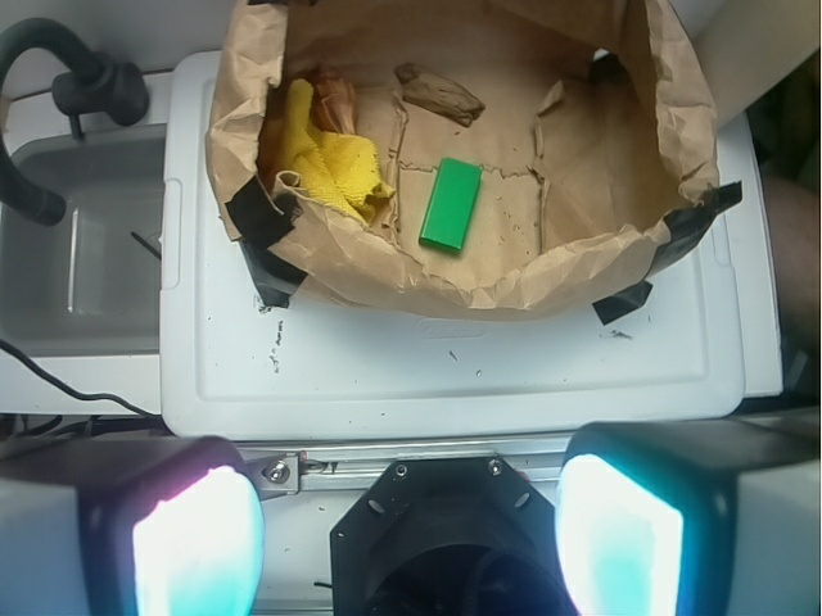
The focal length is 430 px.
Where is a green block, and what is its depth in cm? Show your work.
Location: (451, 203)
Edges: (439, 247), (463, 163)
Span in pixels = √((463 − 439)² + (247 − 163)²) = 87 px
Physical span ≈ 6.2 cm
Distance from the camera = focal length × physical span ÷ span in pixels = 430 × 6.2 ÷ 87 = 30.6 cm
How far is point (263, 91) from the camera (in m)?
0.186
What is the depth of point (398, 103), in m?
0.307
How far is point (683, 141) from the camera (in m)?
0.185
